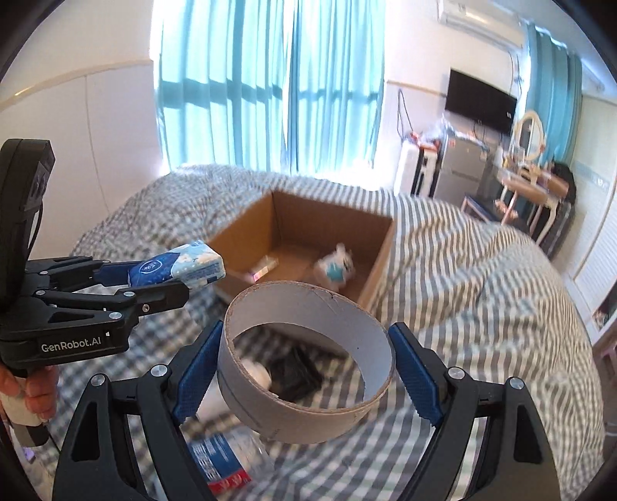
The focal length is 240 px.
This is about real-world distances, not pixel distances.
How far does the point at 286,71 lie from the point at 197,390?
2.511m

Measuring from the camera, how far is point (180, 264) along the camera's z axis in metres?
0.148

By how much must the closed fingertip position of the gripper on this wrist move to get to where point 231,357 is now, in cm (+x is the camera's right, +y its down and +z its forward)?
(-2.9, 0.0, -5.1)

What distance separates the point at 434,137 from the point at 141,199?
6.788 feet

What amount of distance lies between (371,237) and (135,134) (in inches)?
36.73

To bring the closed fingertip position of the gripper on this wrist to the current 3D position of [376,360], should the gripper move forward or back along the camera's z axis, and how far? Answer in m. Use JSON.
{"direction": "back", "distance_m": 0.020}

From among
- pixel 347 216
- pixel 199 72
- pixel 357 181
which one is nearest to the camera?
pixel 347 216

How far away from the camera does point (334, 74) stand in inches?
69.62

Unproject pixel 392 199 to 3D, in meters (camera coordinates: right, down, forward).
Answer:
(0.227, -0.160, 0.603)

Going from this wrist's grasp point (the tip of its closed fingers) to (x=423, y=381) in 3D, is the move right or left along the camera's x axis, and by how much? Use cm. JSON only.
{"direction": "right", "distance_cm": 4.1}

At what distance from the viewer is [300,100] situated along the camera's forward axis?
200.4cm

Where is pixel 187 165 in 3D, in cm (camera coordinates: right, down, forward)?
(-50.0, -38.7, 84.0)

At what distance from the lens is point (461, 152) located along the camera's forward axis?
1.485m

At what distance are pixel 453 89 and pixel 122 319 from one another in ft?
7.922

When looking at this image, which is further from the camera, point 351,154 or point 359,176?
point 351,154

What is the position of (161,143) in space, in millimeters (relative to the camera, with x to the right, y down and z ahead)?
(-642, -503, 801)

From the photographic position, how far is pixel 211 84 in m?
1.013

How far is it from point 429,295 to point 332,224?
0.194 metres

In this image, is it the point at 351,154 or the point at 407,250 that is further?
the point at 351,154

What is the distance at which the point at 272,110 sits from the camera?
1.770 meters

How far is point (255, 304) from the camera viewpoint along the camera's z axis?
0.123 m

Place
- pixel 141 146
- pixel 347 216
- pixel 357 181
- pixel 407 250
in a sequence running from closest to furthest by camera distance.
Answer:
pixel 347 216, pixel 407 250, pixel 141 146, pixel 357 181

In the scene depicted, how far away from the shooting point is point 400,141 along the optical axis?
192.9 cm

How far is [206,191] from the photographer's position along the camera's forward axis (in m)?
0.596

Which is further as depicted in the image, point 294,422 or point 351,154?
point 351,154

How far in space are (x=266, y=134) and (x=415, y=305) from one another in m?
1.885

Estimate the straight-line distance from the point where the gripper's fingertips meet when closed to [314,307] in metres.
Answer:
0.010
